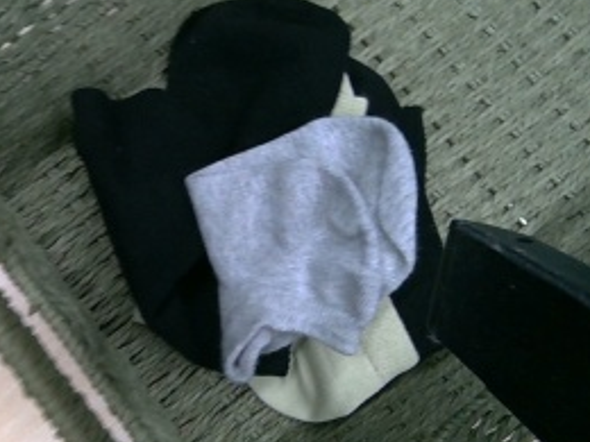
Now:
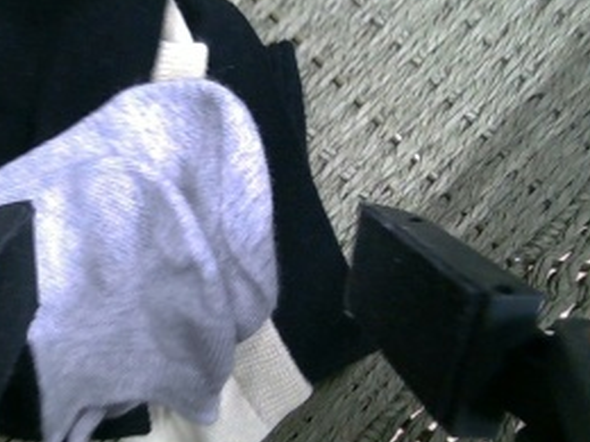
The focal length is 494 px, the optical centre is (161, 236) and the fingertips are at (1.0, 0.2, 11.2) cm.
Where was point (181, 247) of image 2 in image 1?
[353, 220]
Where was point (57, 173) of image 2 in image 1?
[262, 167]
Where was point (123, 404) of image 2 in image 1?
[286, 334]
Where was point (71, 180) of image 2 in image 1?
[273, 172]
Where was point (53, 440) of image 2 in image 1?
[234, 351]
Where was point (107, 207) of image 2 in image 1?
[300, 191]
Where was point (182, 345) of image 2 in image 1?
[337, 294]
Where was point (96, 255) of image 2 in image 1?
[285, 223]
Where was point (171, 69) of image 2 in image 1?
[341, 111]
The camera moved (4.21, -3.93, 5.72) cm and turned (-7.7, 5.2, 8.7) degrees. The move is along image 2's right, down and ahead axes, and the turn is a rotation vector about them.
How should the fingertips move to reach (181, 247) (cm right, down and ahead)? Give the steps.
Match in image 1: (353, 220)
Lens distortion: small
Corrected for the turn = (353, 220) rotated by (7.7, -5.2, -8.7) degrees = (296, 129)
Disparity in y = 129 - 247 = -118 px
Pixels from centre = 129 - 236 = -107 px
Depth = (focal length · move down - pixels from centre · move ahead) / disparity = (494 · (-3.93) - (-107) · 5.72) / (-118) = (-1941.42 - (-612.04)) / (-118) = -1329.38 / (-118) = 11.3 cm
Right of the camera = (x - centre x) · depth / focal length = (181 - 161) · 11.3 / 494 = 0.5 cm
Down from the camera = (y - centre y) · depth / focal length = (247 - 236) · 11.3 / 494 = 0.3 cm
Offset = (right, down, depth) - fingertips = (0.5, 0.3, 11.3) - (1.0, 0.2, 11.2) = (-0.5, 0.1, 0.1) cm
Between the fingers? yes
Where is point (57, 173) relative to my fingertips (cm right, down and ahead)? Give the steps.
Match in image 1: (262, 167)
Lens distortion: small
Corrected for the turn = (262, 167) rotated by (7.7, -5.2, -8.7) degrees = (202, 88)
Disparity in x = 202 - 57 = 145 px
Pixels from centre = 202 - 161 = 41 px
Depth = (focal length · move right - pixels from centre · move ahead) / disparity = (494 · 4.21 - 41 · 5.72) / 145 = (2079.74 - 234.52) / 145 = 1845.22 / 145 = 12.7 cm
Right of the camera = (x - centre x) · depth / focal length = (57 - 161) · 12.7 / 494 = -2.7 cm
Down from the camera = (y - centre y) · depth / focal length = (173 - 236) · 12.7 / 494 = -1.6 cm
Offset = (right, down, depth) - fingertips = (-2.7, -1.6, 12.7) - (1.0, 0.2, 11.2) = (-3.7, -1.8, 1.5) cm
Between the fingers? no
